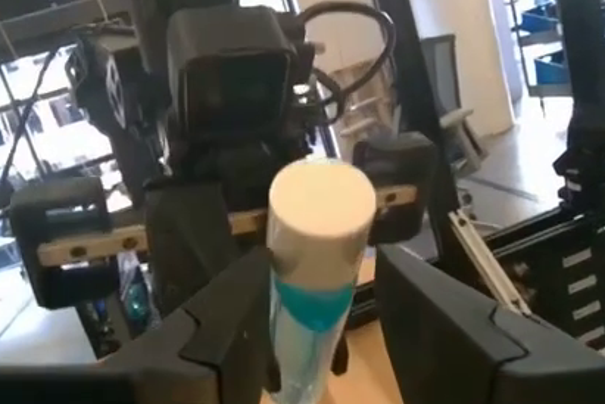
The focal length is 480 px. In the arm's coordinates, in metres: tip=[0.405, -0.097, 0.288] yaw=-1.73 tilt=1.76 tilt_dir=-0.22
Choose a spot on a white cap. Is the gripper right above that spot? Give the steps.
White cap: pixel (321, 195)
Going straight down, the gripper lands at: (328, 258)
Offset right in the image ≈ 0.002 m
Offset up in the image ≈ -0.008 m (measured in the arm's xy plane; from this camera angle, the point appears above the landing spot)
Image right, in the arm's axes = (cos(yaw), sin(yaw)) = (cos(-1.73), sin(-1.73)) = (-0.159, -0.987)
Image up, in the arm's axes = (-sin(yaw), cos(yaw)) = (0.987, -0.159)
Move = offset right × image right + offset up × image up = 0.002 × (-0.159, -0.987) + (-0.008) × (0.987, -0.159) = (-0.008, -0.001) m
New position = tip + move = (0.405, -0.097) + (-0.008, -0.001) = (0.397, -0.098) m
Length of the move = √((-0.008)² + (-0.001)²) = 0.008 m
Lined up (within 0.02 m)? 0.008 < 0.02, so yes
